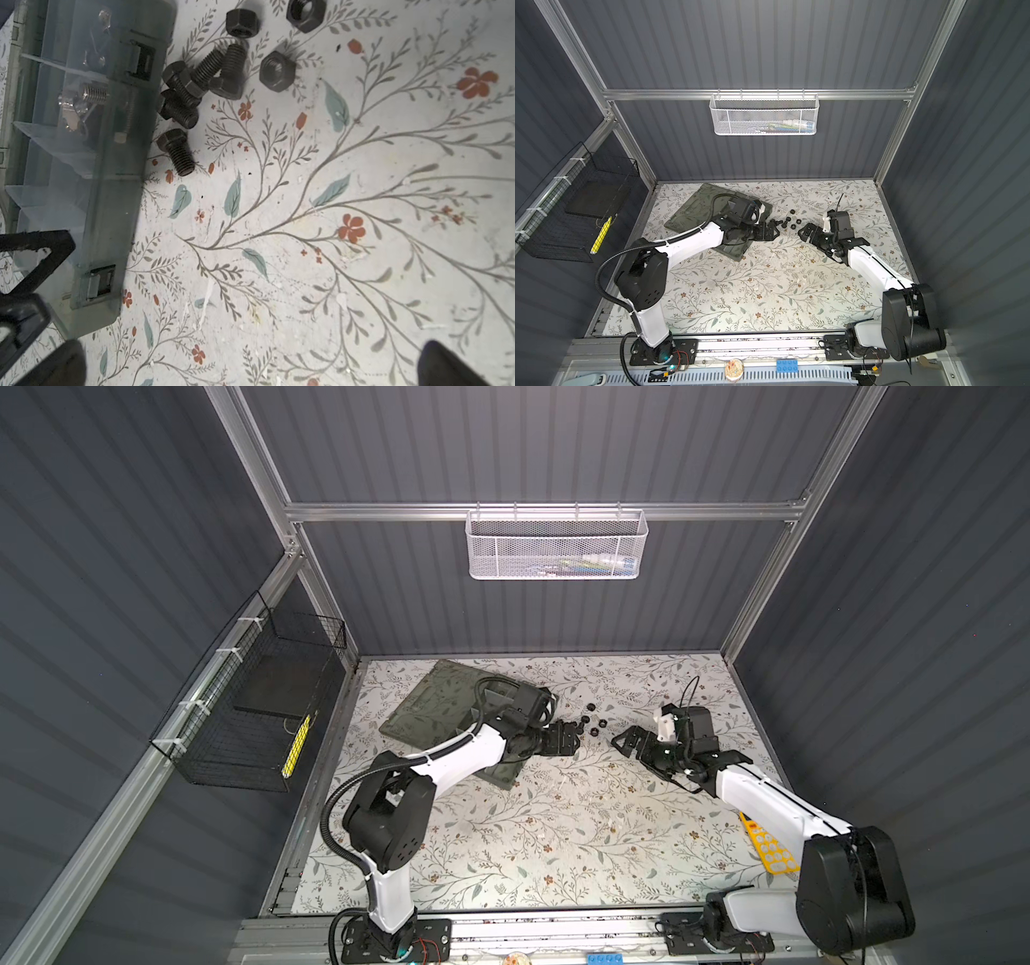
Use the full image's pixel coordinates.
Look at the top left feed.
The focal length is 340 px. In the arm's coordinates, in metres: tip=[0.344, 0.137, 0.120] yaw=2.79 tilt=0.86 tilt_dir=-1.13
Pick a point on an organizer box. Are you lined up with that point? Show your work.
Organizer box: pixel (96, 186)
Where the gripper would land if lowered vertically: (379, 283)
Error right in the image ≈ -0.216 m
Error up in the image ≈ 0.054 m
Image right, in the arm's axes = (cos(yaw), sin(yaw)) = (cos(2.79), sin(2.79)) = (-0.939, 0.344)
Image up, in the arm's axes = (-sin(yaw), cos(yaw)) = (-0.344, -0.939)
Move = error right × image right + error up × image up = -0.216 × (-0.939, 0.344) + 0.054 × (-0.344, -0.939) = (0.184, -0.125) m
New position = tip + move = (0.344, 0.137) + (0.184, -0.125) = (0.528, 0.012) m
Distance to move = √(0.184² + (-0.125)²) = 0.222 m
Lined up (within 0.02 m)? 0.222 ≥ 0.02, so no
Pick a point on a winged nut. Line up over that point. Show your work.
Winged nut: pixel (73, 109)
Where the gripper would land if lowered vertically: (379, 283)
Error right in the image ≈ -0.248 m
Error up in the image ≈ 0.120 m
Image right, in the arm's axes = (cos(yaw), sin(yaw)) = (cos(2.79), sin(2.79)) = (-0.939, 0.344)
Image up, in the arm's axes = (-sin(yaw), cos(yaw)) = (-0.344, -0.939)
Move = error right × image right + error up × image up = -0.248 × (-0.939, 0.344) + 0.120 × (-0.344, -0.939) = (0.192, -0.198) m
New position = tip + move = (0.344, 0.137) + (0.192, -0.198) = (0.536, -0.061) m
Distance to move = √(0.192² + (-0.198)²) = 0.276 m
Lined up to begin with (within 0.02 m)? 0.276 ≥ 0.02, so no
